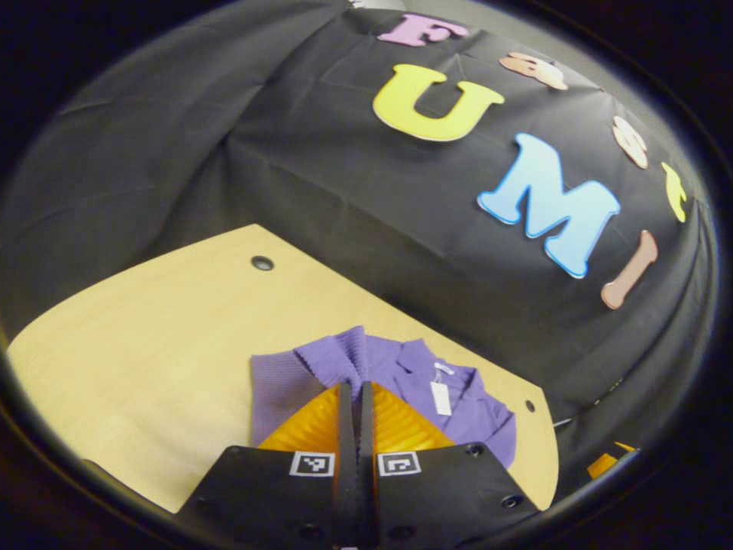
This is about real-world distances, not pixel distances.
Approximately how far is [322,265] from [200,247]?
0.35 meters

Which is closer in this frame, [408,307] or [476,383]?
[476,383]

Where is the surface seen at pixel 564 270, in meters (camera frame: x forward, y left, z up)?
(0.547, -0.588, 0.019)

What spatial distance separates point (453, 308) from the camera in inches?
27.51

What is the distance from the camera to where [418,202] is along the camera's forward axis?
629mm

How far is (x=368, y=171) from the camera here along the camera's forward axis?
2.113 ft

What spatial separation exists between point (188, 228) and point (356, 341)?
3.687 feet

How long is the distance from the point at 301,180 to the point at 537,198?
27.86 inches

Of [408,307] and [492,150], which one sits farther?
[408,307]

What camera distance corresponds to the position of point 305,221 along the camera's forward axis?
752 mm

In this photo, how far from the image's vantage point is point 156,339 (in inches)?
9.99

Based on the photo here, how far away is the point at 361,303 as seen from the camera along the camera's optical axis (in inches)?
24.68

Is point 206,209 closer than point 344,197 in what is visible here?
No

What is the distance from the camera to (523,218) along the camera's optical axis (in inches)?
21.55

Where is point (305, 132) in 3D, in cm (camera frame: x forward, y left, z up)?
(65.8, 19.5, 53.4)

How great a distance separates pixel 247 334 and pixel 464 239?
0.58 metres

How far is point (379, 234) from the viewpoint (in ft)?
2.26
